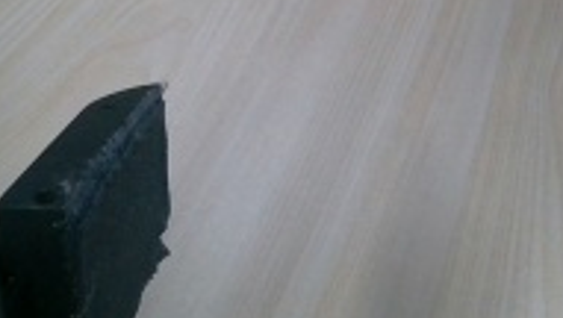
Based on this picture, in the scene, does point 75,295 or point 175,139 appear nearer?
point 75,295

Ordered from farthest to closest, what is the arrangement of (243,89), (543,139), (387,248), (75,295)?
(243,89) > (543,139) > (387,248) > (75,295)

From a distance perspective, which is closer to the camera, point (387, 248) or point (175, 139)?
point (387, 248)

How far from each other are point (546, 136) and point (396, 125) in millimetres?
52

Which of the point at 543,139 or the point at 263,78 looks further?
the point at 263,78

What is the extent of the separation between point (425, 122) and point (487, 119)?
0.072 ft

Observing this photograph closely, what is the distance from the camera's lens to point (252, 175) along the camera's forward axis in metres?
0.216

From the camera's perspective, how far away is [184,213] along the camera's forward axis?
0.209 metres

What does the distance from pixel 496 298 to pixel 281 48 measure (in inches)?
4.85

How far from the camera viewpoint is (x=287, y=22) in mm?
260

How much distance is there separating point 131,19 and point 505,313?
18.4 centimetres

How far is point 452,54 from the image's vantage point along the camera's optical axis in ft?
0.798

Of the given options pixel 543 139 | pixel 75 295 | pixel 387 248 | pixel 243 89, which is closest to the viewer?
pixel 75 295

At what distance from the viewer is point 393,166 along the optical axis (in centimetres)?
21.4

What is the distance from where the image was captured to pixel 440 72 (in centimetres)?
23.8

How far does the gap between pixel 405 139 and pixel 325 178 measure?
0.032 meters

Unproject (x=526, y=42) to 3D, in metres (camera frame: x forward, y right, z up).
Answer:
(0.244, 0.097, 0.046)

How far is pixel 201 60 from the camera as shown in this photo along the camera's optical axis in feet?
0.819

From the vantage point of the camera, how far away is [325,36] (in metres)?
0.254

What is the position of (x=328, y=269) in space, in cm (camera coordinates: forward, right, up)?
(19.3, 1.4, -3.2)

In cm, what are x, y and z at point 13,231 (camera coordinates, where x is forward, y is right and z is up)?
(7.1, -2.9, -0.8)

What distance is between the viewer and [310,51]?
9.80 inches
